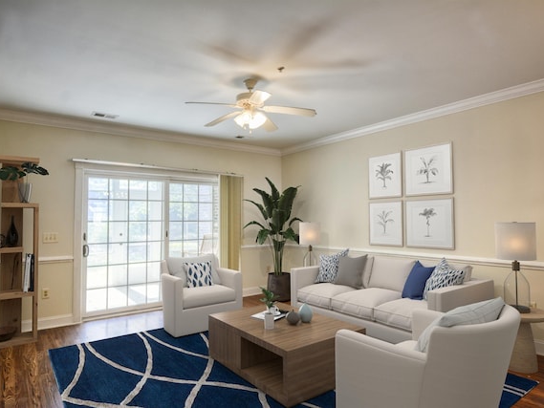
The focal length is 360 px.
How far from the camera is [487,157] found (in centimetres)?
382

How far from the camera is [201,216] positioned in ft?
19.3

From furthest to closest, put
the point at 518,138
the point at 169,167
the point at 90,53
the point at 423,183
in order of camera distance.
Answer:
the point at 169,167
the point at 423,183
the point at 518,138
the point at 90,53

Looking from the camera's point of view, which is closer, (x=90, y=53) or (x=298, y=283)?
(x=90, y=53)

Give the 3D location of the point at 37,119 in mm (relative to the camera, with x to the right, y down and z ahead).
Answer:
(-2894, -1041, 4513)

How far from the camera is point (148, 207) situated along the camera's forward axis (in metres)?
5.40

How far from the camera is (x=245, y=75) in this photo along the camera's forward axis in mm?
3272

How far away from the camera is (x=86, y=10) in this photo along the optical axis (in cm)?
225

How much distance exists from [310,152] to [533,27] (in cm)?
386

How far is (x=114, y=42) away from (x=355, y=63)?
6.18ft

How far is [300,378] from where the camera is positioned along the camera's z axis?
261cm

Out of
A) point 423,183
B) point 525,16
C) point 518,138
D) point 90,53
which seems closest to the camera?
point 525,16

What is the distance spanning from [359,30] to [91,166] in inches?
156

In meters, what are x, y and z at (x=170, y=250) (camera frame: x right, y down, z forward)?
(-1.55, 0.72, 5.55)

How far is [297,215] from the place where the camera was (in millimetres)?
6370

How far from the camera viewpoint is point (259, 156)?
6448mm

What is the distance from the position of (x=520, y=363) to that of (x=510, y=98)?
2.55m

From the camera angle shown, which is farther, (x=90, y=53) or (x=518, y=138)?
(x=518, y=138)

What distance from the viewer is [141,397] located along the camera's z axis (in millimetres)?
2729

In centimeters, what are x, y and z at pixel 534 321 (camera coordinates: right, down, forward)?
(219, 98, 295)

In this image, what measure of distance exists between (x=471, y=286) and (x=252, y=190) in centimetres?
387

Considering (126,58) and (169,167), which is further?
(169,167)

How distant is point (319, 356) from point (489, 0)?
2.63m
